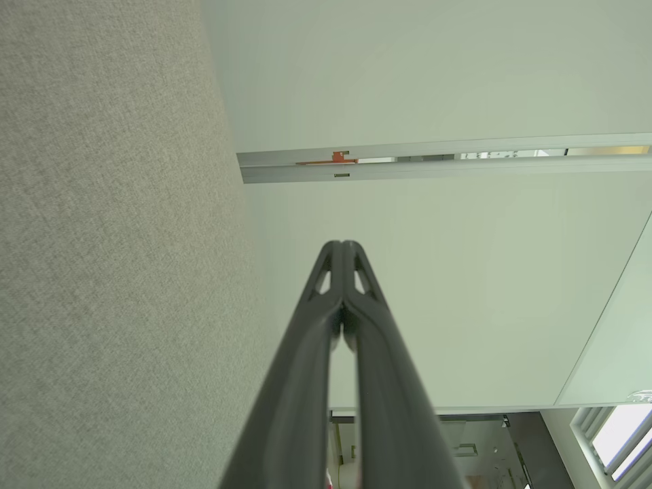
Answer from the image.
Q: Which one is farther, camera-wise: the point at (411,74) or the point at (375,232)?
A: the point at (375,232)
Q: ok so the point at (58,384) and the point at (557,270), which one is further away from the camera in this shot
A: the point at (557,270)
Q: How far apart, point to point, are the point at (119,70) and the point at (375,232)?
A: 68.1 centimetres
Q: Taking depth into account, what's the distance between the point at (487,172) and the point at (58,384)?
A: 78.3 centimetres
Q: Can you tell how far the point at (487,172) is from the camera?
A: 72.6 centimetres
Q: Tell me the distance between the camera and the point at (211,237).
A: 32.1 centimetres
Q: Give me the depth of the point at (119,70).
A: 20.3 centimetres
